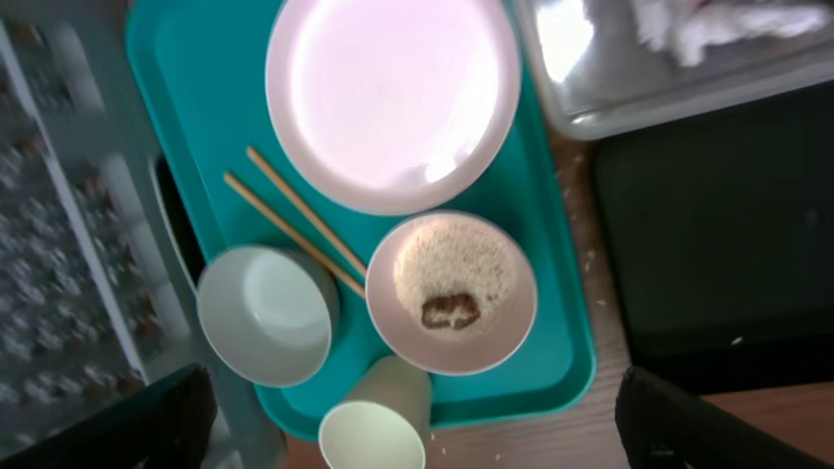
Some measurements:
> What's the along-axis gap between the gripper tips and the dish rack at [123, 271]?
20.1 cm.
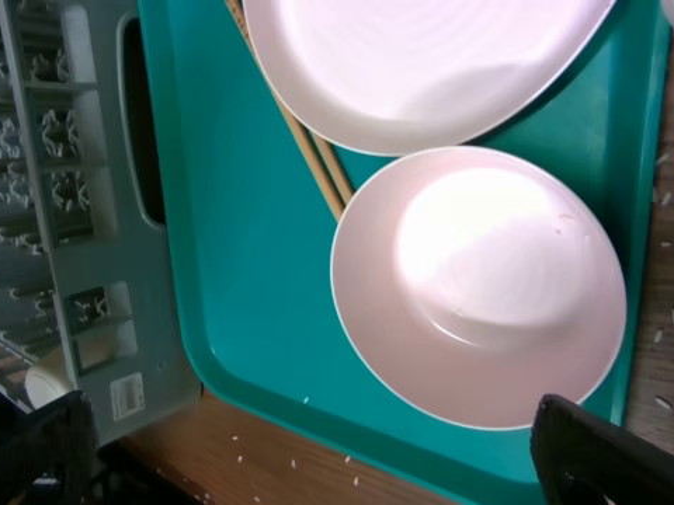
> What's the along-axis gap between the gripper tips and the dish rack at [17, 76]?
21.9 cm.
